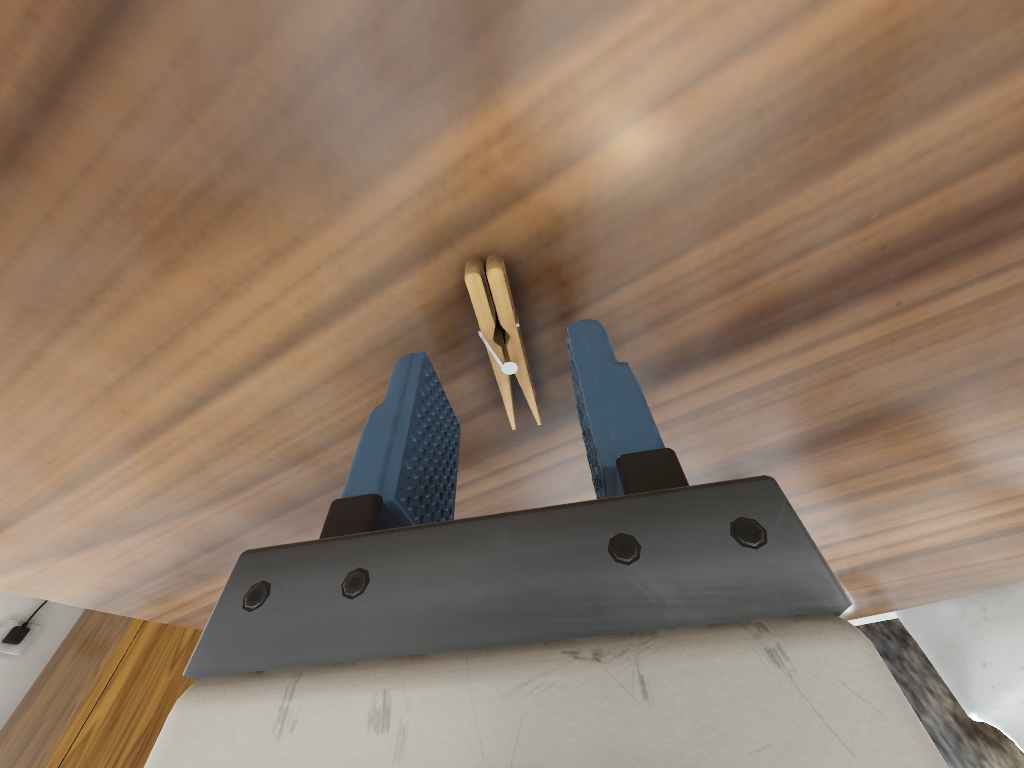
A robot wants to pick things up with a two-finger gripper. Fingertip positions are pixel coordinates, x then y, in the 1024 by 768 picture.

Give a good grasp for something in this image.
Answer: [[461, 356], [554, 339]]

